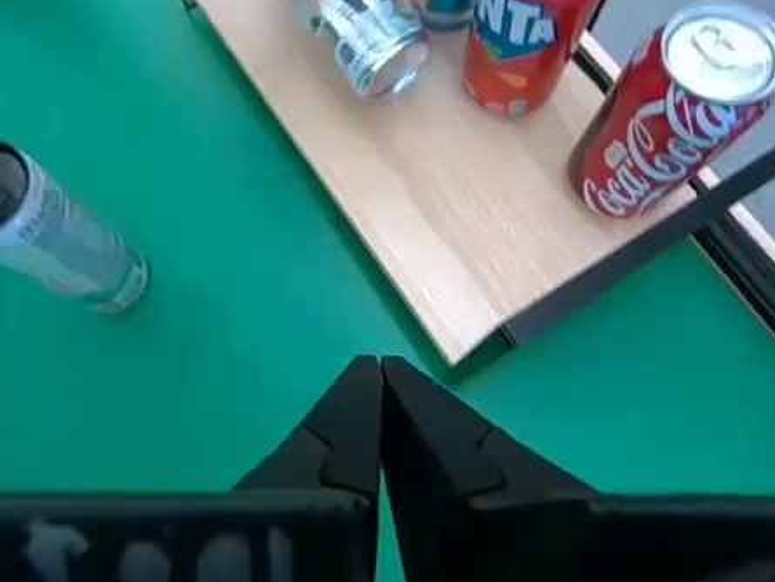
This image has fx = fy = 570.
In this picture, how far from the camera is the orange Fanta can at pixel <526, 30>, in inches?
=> Estimated at 12.1 in.
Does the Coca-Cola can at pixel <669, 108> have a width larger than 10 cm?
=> No.
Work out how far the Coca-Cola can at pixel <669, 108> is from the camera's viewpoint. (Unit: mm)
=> 260 mm from the camera.
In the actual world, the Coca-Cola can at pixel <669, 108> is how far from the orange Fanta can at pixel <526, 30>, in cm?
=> That's roughly 8.9 cm.
